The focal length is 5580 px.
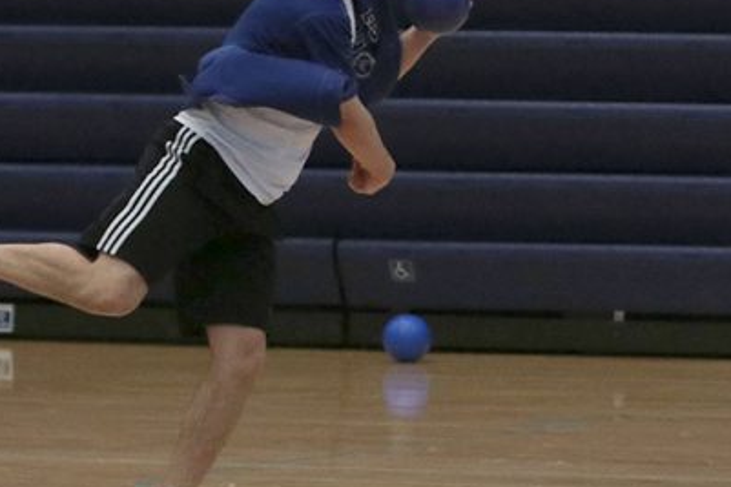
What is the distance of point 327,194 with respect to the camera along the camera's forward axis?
2197 cm

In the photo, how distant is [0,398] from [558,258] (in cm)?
381

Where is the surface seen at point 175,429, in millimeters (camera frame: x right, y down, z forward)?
(-572, 561, 16828)

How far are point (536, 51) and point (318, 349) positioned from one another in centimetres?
144

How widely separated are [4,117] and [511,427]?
5995 mm

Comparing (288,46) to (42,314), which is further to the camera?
(42,314)

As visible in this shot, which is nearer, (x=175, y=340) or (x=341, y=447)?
(x=341, y=447)

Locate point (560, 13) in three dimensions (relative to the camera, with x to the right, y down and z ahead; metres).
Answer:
(0.77, -0.90, 21.91)

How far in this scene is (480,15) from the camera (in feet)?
72.3

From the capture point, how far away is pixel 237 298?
1169cm

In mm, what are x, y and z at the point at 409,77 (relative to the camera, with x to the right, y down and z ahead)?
(174, -658, 22155)

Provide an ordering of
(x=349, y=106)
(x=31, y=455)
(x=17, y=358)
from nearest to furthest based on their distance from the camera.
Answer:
(x=349, y=106) → (x=31, y=455) → (x=17, y=358)

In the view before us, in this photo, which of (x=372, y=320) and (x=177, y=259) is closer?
(x=177, y=259)

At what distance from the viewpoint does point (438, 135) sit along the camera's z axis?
21.9 metres

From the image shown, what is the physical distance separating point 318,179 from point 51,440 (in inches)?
233

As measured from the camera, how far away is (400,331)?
68.8 ft

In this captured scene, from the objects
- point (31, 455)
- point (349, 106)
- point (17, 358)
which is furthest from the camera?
point (17, 358)

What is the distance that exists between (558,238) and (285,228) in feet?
3.67

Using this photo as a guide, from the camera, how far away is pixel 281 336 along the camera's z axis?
22031 millimetres

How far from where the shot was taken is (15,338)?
22339mm

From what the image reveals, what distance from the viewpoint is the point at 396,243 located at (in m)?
21.8

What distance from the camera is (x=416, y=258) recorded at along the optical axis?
856 inches

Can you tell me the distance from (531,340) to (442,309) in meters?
0.38
